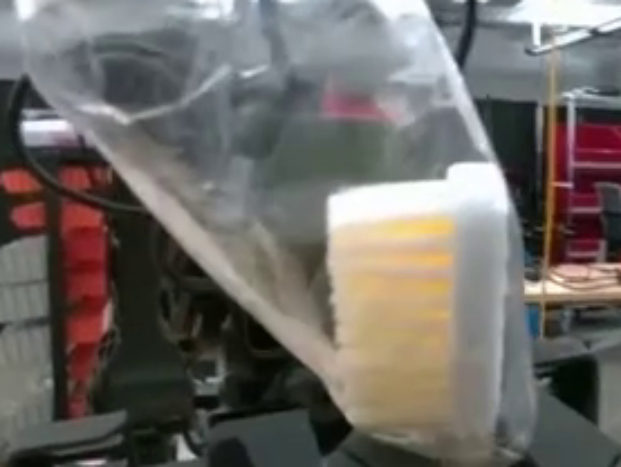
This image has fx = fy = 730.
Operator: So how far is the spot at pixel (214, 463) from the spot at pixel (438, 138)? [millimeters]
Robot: around 143mm
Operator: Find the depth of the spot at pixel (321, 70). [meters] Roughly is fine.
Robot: around 0.09m
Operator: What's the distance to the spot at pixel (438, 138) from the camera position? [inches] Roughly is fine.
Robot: around 3in
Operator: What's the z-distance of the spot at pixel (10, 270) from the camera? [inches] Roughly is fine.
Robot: around 104in
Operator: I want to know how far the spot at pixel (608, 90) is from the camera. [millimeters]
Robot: around 5242mm
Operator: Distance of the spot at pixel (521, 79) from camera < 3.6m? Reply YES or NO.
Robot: NO
